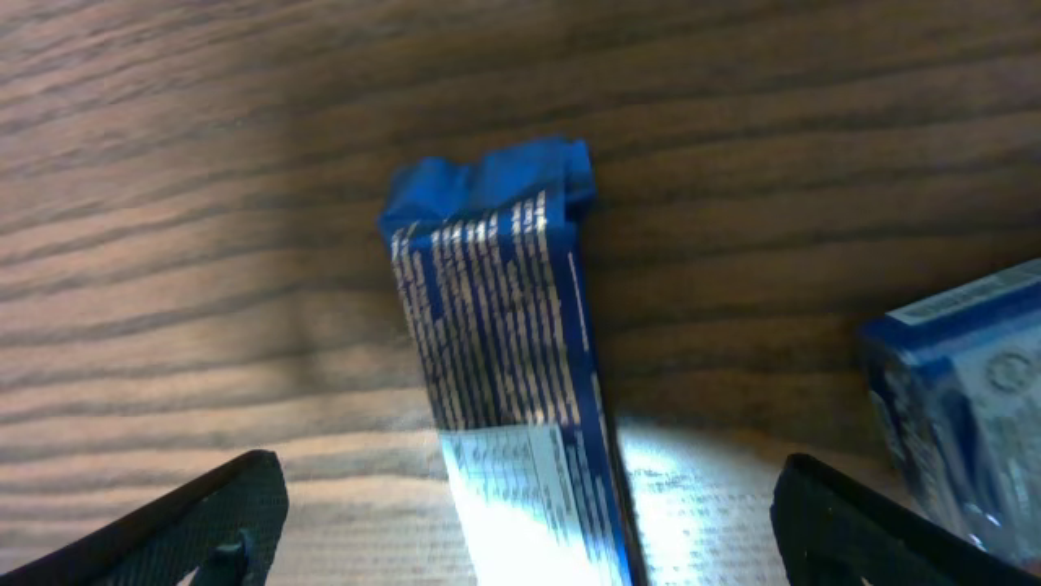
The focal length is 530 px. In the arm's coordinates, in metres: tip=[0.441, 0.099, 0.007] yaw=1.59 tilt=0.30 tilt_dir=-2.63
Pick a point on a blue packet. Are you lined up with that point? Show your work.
Blue packet: at (479, 220)
Where the gripper would land: (520, 481)
Offset right in the picture ≈ -0.007 m
Offset up in the picture ≈ 0.046 m
Picture right, in the arm's axes = (cos(yaw), sin(yaw)) = (cos(1.59), sin(1.59)) = (-0.019, 1.000)
Picture up, in the arm's axes = (-sin(yaw), cos(yaw)) = (-1.000, -0.019)
Move = offset right × picture right + offset up × picture up = -0.007 × (-0.019, 1.000) + 0.046 × (-1.000, -0.019) = (-0.046, -0.008) m
Goal = tip + move = (0.441, 0.099) + (-0.046, -0.008) = (0.395, 0.091) m
Distance to move = √((-0.046)² + (-0.008)²) = 0.047 m
Lined up (within 0.02 m)? 0.047 ≥ 0.02, so no
